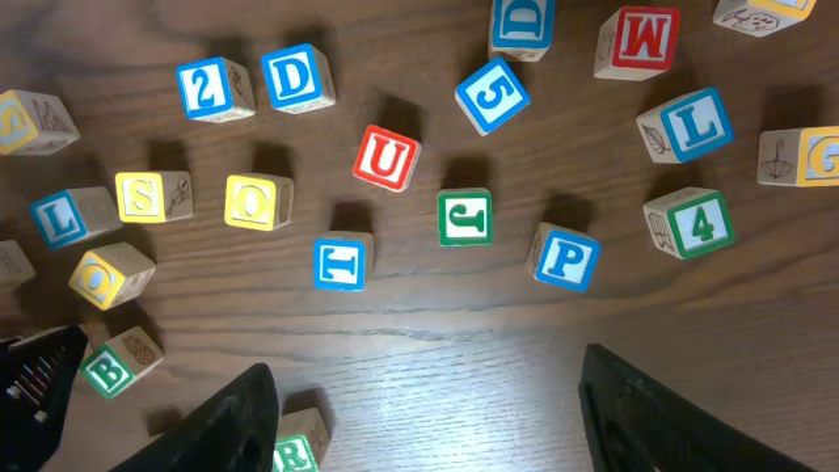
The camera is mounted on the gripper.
Determine how far the end effector tips are from the yellow-faced cube located at [260, 194].
7.4 in.

How far is it, along the gripper's heading, from the fingertips to the yellow cube located at [114, 270]?
6.2 in.

I need to line up with the yellow cube located at [114, 270]. How far sideways?
Left: 7.5 in.

